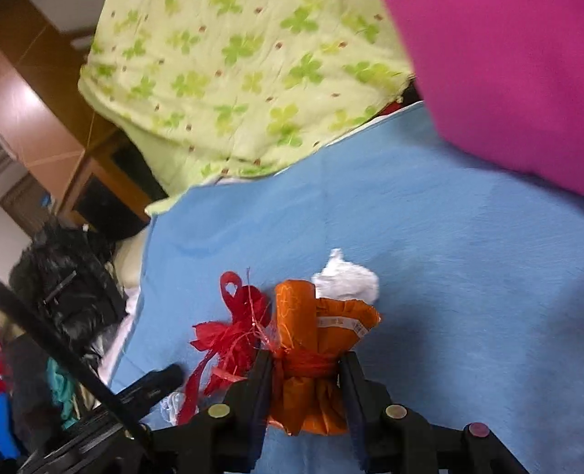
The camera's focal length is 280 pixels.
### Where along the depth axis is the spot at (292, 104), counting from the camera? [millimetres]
673mm

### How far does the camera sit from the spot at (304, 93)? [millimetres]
665mm

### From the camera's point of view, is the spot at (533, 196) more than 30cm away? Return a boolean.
false

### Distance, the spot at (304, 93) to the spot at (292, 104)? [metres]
0.045m

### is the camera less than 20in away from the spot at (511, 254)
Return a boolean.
true

